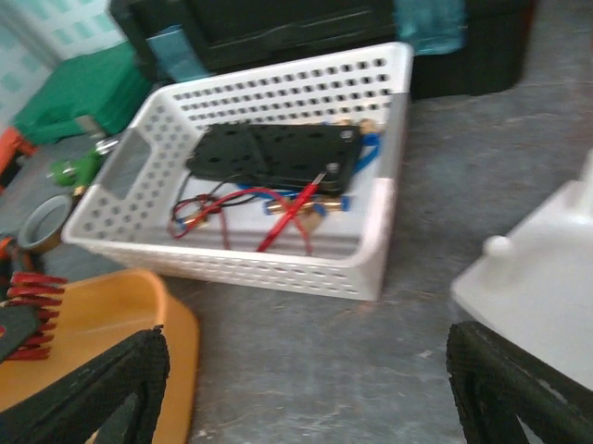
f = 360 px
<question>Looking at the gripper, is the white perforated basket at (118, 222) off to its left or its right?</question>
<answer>Pretty sure it's left.</answer>
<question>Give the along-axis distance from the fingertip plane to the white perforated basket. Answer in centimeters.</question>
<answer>25.7 cm or so.</answer>
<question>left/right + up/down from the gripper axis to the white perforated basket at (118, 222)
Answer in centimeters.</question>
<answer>The gripper should go 18.8 cm to the left and 9.7 cm down.</answer>
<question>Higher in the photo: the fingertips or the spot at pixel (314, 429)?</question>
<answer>The fingertips are higher in the photo.</answer>
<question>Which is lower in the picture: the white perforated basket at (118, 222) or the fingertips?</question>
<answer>In the picture, the fingertips appear lower than the white perforated basket at (118, 222).</answer>
